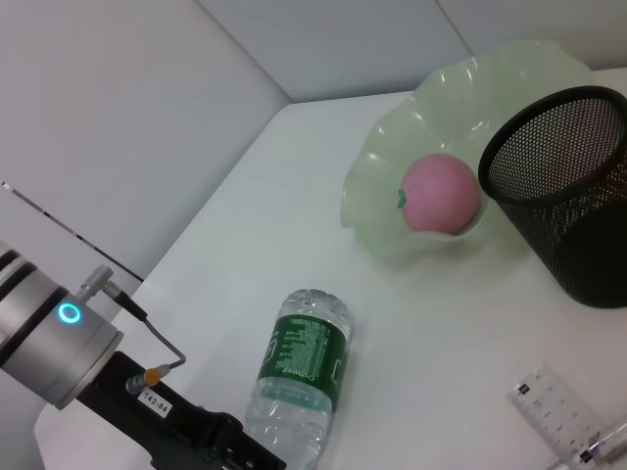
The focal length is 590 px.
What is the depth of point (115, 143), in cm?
84.2
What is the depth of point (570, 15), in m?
0.473
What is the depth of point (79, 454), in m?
0.673
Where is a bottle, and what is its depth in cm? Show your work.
Pixel: (292, 403)
Endpoints: (261, 367), (339, 390)
Apparent size = sqrt((339 - 261)**2 + (390 - 367)**2) = 81 px
Physical size ~ 6.1 cm
Depth = focal length * physical size / apparent size = 590 * 6.1 / 81 = 44.4 cm
